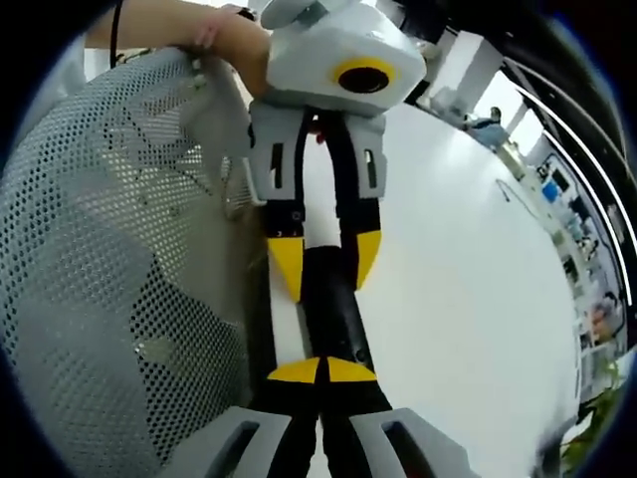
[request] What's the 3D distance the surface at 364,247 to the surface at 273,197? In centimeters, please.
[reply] 6.6
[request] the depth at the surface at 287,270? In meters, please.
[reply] 0.126
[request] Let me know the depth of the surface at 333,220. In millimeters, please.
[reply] 194
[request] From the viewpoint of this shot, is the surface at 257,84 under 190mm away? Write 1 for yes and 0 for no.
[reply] 1
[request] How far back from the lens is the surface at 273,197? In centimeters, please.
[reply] 10.9
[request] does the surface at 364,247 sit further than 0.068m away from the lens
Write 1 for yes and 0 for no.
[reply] 1
